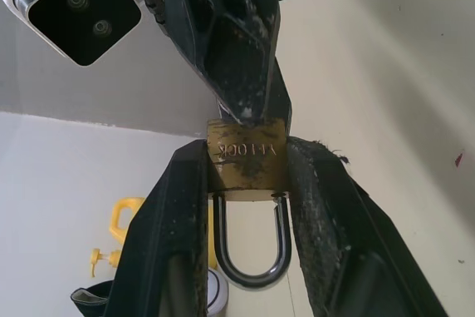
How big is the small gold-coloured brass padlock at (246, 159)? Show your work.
True span ≈ 2.1 cm
Edge pixels: (211, 160), (287, 159)
Span in the image = √((287 - 211)² + (160 - 159)²) = 76 px
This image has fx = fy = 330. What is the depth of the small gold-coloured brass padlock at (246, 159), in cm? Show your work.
Depth = focal length × true span / span in the image = 330 × 2.1 / 76 = 9.1 cm
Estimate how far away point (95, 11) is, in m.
0.14
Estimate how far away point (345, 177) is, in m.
0.07
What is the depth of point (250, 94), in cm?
8.4
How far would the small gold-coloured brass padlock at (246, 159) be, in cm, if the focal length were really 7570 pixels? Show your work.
Depth = focal length × true span / span in the image = 7570 × 2.1 / 76 = 209.2 cm
